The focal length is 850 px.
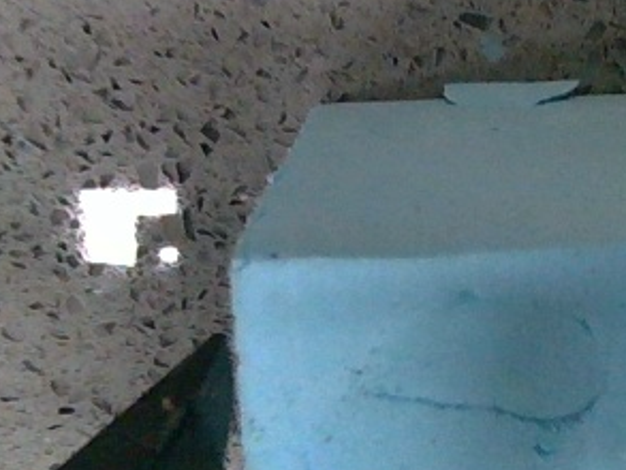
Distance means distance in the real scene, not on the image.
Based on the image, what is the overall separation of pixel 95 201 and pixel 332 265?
0.07 metres

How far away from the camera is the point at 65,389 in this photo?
133 mm

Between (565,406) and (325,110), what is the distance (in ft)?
0.19

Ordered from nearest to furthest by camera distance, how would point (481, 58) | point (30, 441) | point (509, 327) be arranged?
point (509, 327), point (481, 58), point (30, 441)

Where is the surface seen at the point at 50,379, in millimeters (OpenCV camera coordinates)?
(-38, 21, 132)

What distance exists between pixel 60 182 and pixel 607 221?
83 mm

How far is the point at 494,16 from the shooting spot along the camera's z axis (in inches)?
4.25

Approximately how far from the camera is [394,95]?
11.3 cm

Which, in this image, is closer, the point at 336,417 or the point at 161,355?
the point at 336,417

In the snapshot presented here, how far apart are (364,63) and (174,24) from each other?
25 mm

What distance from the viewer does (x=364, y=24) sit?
0.362 feet

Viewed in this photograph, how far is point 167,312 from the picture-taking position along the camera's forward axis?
127mm

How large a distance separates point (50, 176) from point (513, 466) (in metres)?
0.08

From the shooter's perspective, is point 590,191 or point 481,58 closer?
point 590,191

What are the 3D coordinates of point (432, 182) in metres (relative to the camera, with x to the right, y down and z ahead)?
(0.011, -0.005, 0.076)

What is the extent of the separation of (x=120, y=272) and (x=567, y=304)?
0.263 feet

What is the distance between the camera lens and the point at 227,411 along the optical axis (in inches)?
4.06

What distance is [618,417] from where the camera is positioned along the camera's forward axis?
61 mm

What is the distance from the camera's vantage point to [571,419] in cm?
6.1

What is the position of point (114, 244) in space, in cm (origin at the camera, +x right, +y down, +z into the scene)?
(-2.7, 0.1, 12.4)

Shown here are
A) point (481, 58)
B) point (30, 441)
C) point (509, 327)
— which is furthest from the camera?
point (30, 441)

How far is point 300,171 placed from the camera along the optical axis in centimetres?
8.1

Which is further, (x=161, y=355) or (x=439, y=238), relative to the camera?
(x=161, y=355)
